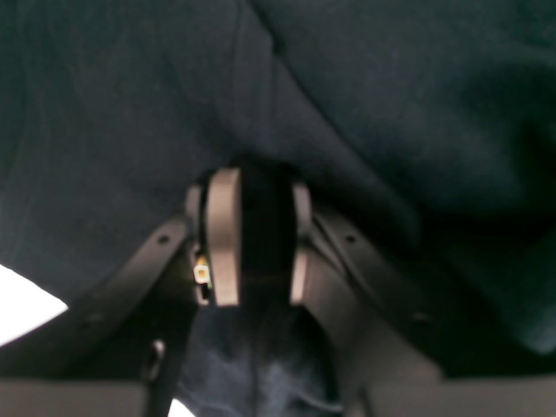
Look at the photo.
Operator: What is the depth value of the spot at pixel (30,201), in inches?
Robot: 5.4 in
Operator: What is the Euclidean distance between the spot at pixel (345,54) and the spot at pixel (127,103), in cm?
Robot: 8.3 cm
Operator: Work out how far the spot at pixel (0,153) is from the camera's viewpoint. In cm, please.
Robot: 14.4 cm
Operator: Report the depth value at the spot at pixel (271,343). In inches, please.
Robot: 4.4 in
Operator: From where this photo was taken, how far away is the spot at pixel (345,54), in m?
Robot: 0.096 m
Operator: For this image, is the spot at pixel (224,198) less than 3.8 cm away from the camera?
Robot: No
